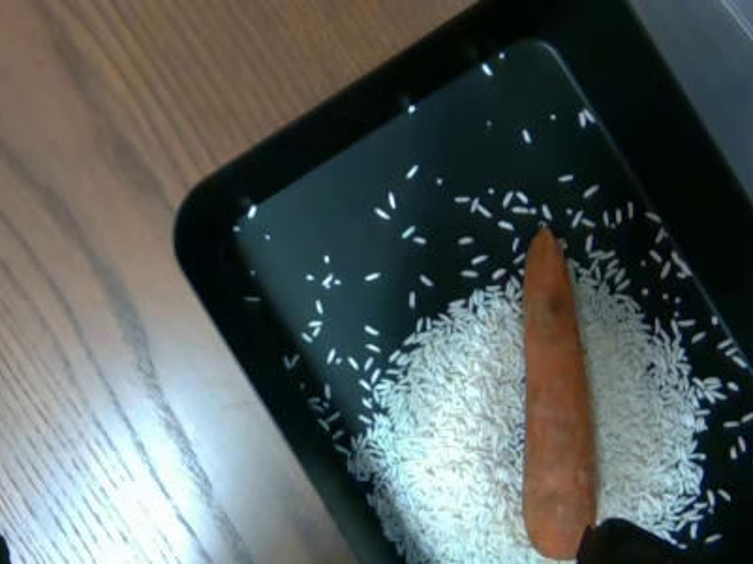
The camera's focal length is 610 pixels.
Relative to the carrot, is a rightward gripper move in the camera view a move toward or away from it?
toward
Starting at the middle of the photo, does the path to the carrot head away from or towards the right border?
towards
